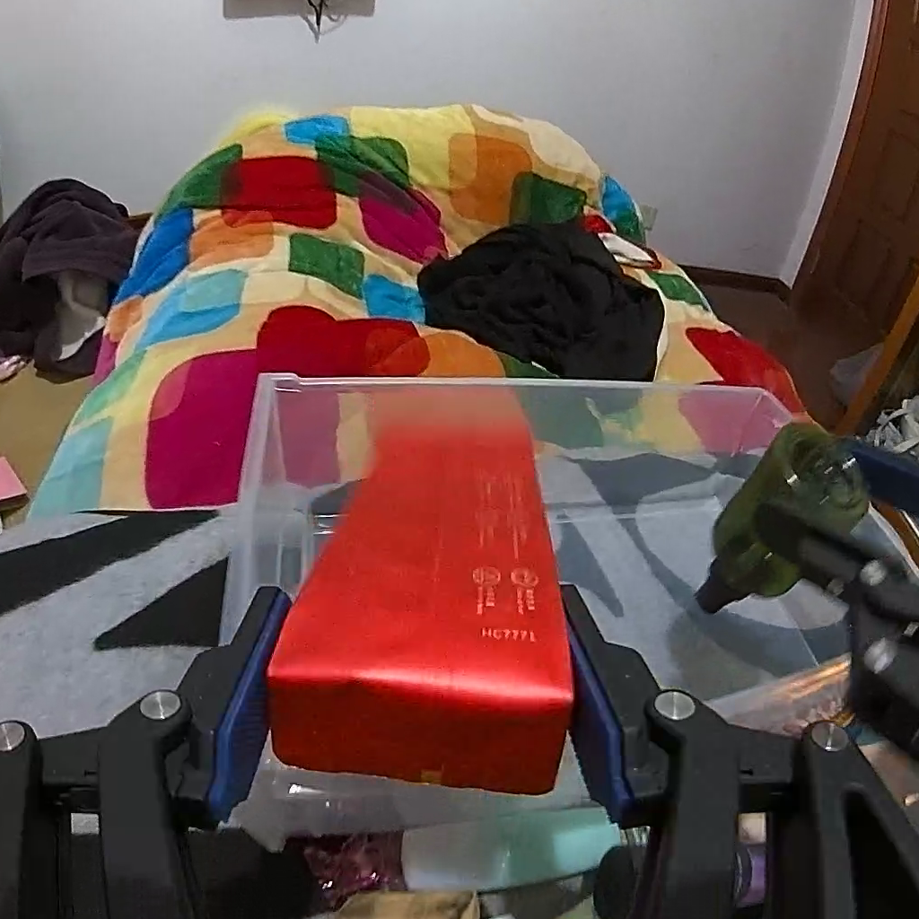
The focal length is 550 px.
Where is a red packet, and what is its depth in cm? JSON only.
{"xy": [421, 655], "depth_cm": 9.0}
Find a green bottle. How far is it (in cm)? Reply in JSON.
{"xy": [805, 468], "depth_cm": 13.8}
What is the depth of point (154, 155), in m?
1.312
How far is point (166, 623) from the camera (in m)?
0.193
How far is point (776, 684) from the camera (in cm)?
12.1
